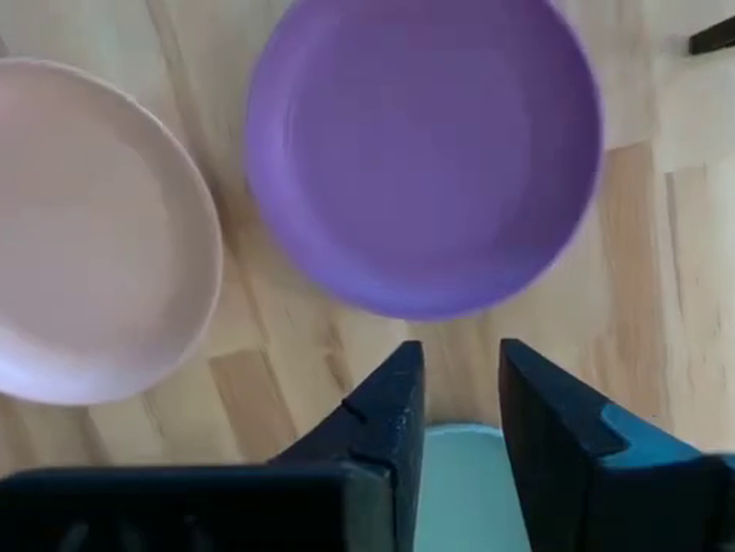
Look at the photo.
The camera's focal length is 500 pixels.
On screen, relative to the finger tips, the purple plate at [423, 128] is higher.
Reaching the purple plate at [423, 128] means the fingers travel 1 cm to the left, 4 cm up and 21 cm forward.
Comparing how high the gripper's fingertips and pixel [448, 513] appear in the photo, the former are higher.
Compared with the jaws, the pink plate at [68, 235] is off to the left.
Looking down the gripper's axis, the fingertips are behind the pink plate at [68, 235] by 19 cm.
